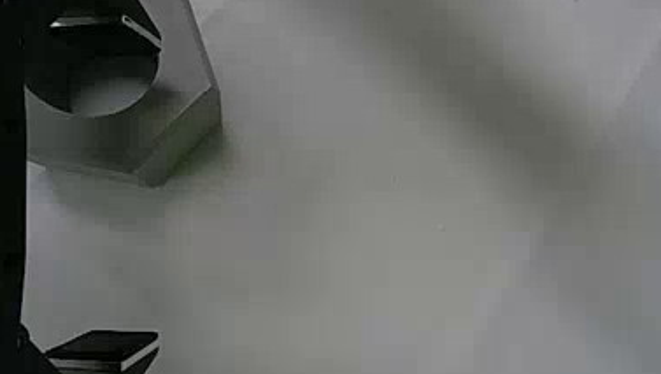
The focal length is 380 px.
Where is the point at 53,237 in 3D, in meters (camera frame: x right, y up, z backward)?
(-0.143, -0.026, -0.198)

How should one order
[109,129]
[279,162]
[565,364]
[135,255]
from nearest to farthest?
[109,129]
[135,255]
[279,162]
[565,364]

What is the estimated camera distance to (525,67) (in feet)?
0.927

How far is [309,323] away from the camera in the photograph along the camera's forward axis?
220 mm

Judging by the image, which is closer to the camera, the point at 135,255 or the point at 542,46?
the point at 135,255

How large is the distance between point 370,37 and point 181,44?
133mm

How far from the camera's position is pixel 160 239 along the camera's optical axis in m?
0.208

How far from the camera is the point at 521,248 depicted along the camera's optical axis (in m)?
0.259

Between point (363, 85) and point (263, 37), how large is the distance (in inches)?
2.78

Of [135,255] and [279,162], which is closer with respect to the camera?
[135,255]

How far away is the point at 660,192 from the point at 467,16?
0.207 m

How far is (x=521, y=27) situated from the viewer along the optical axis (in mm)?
288

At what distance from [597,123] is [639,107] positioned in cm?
4.7

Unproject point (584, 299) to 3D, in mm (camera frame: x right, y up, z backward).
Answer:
(182, -81, -262)

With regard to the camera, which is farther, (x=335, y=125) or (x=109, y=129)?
(x=335, y=125)

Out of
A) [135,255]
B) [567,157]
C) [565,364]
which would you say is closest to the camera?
[135,255]

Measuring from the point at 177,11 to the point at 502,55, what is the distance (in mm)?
225

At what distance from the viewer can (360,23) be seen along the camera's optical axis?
0.259 metres

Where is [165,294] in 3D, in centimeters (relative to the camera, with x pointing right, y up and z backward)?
(-8.9, -5.8, -20.5)

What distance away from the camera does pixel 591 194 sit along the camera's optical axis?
27.7 cm

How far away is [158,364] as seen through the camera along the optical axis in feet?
0.653

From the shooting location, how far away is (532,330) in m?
0.251

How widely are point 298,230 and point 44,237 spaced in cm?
13.2
